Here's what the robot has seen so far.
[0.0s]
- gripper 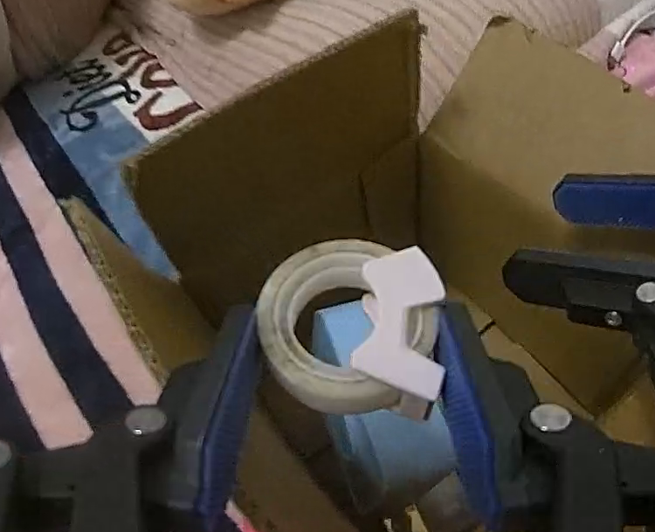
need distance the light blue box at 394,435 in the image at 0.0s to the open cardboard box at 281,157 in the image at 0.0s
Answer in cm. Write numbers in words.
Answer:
Eleven centimetres
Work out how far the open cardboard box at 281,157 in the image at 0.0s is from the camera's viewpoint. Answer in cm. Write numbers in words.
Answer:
Twenty-one centimetres
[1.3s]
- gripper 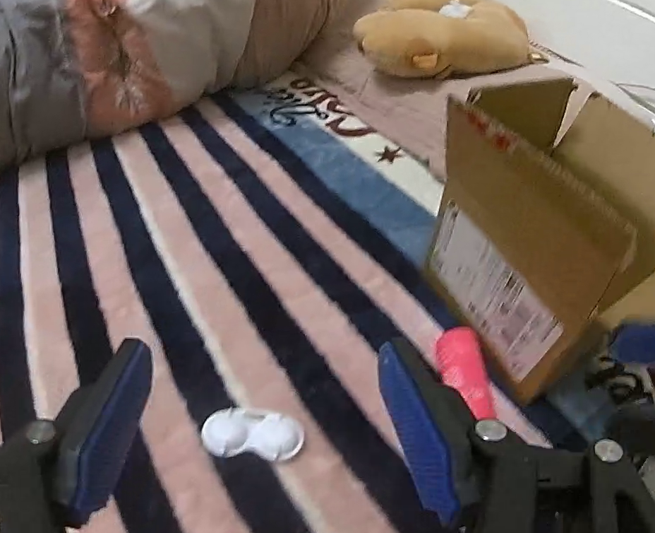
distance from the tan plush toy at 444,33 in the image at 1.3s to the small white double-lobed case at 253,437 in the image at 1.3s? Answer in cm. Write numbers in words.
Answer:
Fifty-two centimetres
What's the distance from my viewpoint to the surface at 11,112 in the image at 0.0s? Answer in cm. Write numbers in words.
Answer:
Fifty-one centimetres
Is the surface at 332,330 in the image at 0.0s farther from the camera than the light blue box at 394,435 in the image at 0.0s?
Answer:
Yes
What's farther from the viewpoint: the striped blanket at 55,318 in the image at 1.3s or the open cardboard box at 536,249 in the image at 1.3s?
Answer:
The striped blanket
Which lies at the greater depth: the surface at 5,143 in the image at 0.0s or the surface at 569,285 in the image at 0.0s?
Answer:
The surface at 5,143 in the image at 0.0s
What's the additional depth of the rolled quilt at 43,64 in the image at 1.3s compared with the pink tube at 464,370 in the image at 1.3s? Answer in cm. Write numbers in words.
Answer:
Eleven centimetres
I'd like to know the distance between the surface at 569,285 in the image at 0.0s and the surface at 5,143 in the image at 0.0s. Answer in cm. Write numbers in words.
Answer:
Fifty-four centimetres
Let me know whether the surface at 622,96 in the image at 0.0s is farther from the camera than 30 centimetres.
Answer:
No
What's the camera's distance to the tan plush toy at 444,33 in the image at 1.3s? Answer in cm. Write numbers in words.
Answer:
Fifty centimetres
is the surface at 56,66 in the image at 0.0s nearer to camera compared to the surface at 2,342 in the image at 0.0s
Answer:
No
